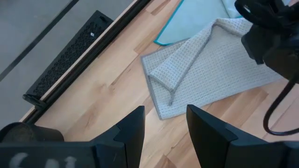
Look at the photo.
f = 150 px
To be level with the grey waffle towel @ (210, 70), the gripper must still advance 26.8 cm.
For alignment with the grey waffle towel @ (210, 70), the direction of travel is right.
